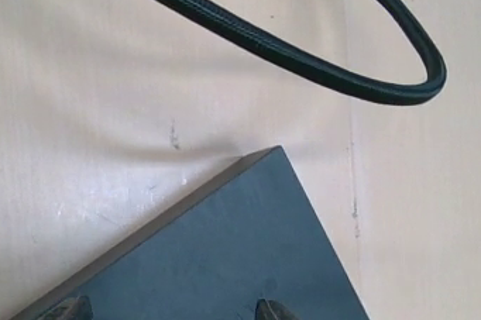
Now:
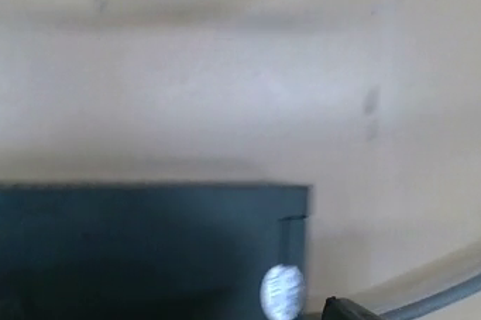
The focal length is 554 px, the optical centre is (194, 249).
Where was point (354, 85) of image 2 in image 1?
[343, 196]
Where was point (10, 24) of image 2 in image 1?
[113, 161]
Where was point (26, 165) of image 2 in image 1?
hidden
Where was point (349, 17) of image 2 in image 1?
[335, 149]
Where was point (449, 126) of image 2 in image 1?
[405, 222]
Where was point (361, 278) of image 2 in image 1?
out of view
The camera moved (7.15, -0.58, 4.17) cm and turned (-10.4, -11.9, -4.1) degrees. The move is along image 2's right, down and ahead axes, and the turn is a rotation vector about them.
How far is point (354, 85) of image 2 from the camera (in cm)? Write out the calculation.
Match in image 1: (343, 196)
Lens distortion: small
With the camera's turn undone = (343, 196) rotated by (10.4, 11.9, 4.1) degrees = (492, 99)
Shift in x = 492 - 354 = 138 px
Pixels from centre = 492 - 194 = 298 px
Depth = (focal length * move right - pixels from centre * move ahead) / shift = (554 * 7.15 - 298 * 4.17) / 138 = (3961.1 - 1242.66) / 138 = 2718.44 / 138 = 19.7 cm
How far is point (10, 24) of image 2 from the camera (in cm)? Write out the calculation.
Match in image 1: (113, 161)
Lens distortion: small
With the camera's turn undone = (113, 161) rotated by (10.4, 11.9, 4.1) degrees = (238, 53)
Shift in x = 238 - 10 = 228 px
Pixels from centre = 238 - 194 = 44 px
Depth = (focal length * move right - pixels from centre * move ahead) / shift = (554 * 7.15 - 44 * 4.17) / 228 = (3961.1 - 183.48) / 228 = 3777.62 / 228 = 16.6 cm
